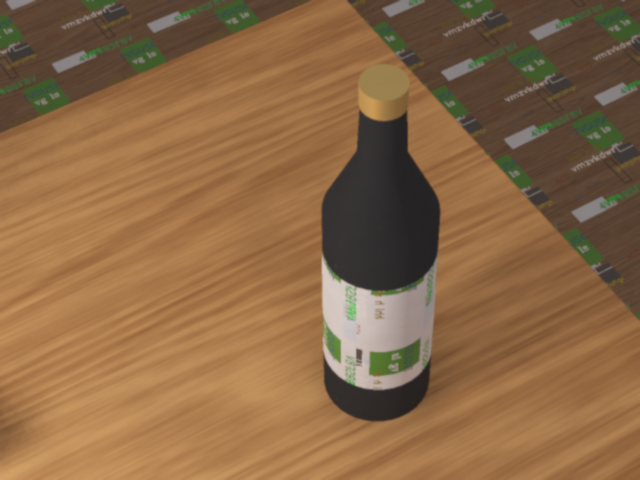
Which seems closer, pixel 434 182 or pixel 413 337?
pixel 413 337

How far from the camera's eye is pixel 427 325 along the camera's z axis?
1.178 metres

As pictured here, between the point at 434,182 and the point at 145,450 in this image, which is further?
the point at 434,182

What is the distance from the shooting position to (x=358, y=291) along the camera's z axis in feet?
3.686

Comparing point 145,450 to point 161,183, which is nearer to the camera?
point 145,450

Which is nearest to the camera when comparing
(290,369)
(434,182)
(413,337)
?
(413,337)

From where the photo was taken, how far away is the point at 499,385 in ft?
4.112

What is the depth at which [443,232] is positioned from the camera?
4.411 feet

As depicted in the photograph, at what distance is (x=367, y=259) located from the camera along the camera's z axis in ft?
3.594

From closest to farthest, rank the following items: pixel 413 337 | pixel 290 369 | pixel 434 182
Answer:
pixel 413 337 < pixel 290 369 < pixel 434 182

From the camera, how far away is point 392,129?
1038mm

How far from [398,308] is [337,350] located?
7.3 centimetres

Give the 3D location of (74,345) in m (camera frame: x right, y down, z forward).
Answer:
(-0.180, 0.077, 1.280)

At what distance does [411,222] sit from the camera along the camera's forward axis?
1086 mm

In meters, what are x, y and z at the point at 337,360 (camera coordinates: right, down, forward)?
(0.012, 0.083, 1.199)

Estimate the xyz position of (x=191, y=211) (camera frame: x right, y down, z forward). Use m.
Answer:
(-0.100, -0.022, 1.360)

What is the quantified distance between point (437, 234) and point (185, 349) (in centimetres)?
25.0

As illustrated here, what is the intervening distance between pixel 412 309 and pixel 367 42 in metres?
0.396

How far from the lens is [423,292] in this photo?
114.0 centimetres

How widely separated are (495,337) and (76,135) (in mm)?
384

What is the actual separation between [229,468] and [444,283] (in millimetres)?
224

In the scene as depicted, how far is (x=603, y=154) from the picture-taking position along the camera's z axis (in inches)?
101.05

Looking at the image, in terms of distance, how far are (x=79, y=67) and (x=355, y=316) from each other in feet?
5.338
